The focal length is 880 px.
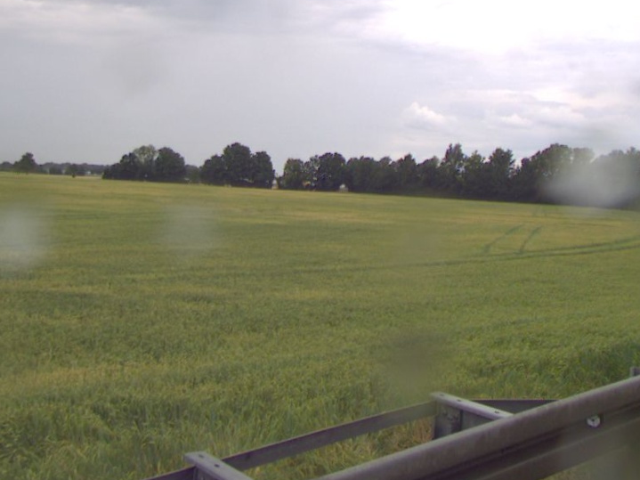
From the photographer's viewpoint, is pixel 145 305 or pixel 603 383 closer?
pixel 603 383

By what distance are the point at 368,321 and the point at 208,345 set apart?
4.41m

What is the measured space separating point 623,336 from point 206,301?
815cm

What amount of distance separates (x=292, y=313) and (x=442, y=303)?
471 centimetres

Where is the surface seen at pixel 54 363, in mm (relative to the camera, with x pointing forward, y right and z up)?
(11703, -3582, -1615)

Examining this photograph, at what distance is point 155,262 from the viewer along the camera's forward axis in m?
27.1

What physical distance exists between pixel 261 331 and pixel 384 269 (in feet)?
47.7

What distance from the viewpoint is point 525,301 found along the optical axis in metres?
22.8

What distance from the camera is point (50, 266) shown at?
23608 millimetres

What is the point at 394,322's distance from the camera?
1730 cm

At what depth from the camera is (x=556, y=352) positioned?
12997mm

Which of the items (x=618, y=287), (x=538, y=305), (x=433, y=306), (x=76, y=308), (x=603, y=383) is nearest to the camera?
(x=603, y=383)

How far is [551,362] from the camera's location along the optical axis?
12.8 meters

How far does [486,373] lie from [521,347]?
44.8 inches

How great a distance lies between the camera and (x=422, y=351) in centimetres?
1335

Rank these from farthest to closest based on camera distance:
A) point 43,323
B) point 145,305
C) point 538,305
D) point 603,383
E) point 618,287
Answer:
point 618,287, point 538,305, point 145,305, point 43,323, point 603,383

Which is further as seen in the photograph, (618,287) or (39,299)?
(618,287)

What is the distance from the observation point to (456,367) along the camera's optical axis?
38.2ft

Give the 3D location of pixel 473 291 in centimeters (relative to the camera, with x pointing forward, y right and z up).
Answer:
(2381, 397, -130)

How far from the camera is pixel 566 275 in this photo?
1230 inches

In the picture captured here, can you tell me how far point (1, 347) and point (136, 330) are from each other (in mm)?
2711

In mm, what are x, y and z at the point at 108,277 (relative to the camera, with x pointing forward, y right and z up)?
(22113, -5403, -908)

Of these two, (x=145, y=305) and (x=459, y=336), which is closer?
(x=459, y=336)
